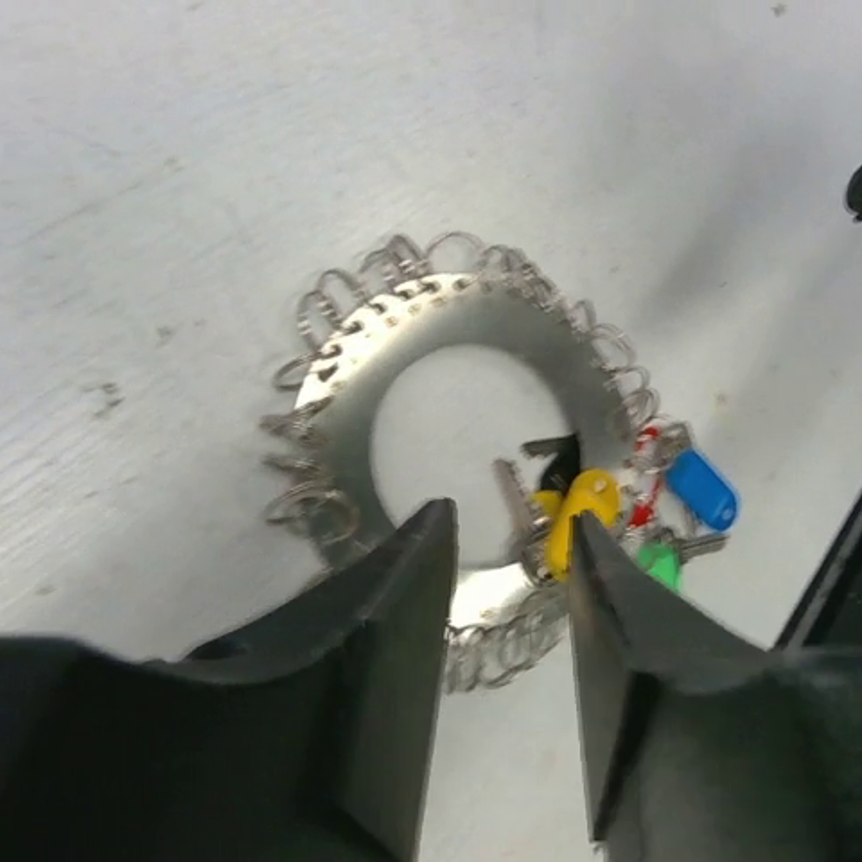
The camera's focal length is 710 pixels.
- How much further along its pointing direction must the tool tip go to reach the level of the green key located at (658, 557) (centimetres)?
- 7.5 centimetres
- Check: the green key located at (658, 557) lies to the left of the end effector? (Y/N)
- N
